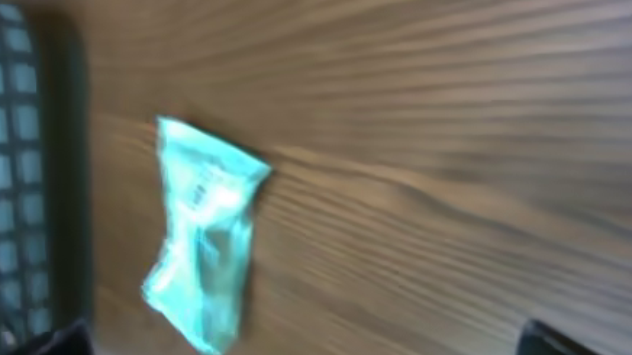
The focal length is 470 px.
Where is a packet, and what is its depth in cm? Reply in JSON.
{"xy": [213, 176], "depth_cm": 25.1}
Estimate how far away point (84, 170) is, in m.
0.423
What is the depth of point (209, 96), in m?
0.288
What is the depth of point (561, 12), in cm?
15.5
